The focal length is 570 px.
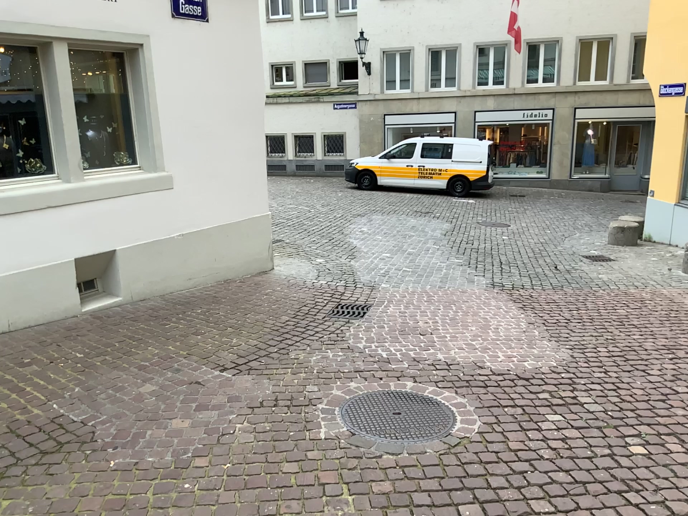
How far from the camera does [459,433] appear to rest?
3.26 meters

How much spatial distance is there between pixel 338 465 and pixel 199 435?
84cm

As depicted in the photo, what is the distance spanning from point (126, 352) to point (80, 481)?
183 cm

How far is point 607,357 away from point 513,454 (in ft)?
6.30

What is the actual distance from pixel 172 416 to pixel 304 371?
41.5 inches

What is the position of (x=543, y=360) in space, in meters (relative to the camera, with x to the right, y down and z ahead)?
(1.59, 0.79, 4.45)

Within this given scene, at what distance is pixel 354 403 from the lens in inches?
144

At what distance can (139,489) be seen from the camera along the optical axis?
2680mm

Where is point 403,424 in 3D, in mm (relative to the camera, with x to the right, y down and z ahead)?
(382, 978, 3359)

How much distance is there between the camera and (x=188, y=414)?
346 centimetres

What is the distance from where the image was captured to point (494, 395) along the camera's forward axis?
3793 millimetres

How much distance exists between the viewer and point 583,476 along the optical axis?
2824mm

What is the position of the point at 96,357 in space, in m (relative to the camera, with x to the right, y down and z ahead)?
(-1.84, 0.76, 4.36)

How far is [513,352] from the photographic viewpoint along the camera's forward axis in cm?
462

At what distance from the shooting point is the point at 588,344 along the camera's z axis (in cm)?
481

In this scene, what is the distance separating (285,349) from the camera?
4590 millimetres
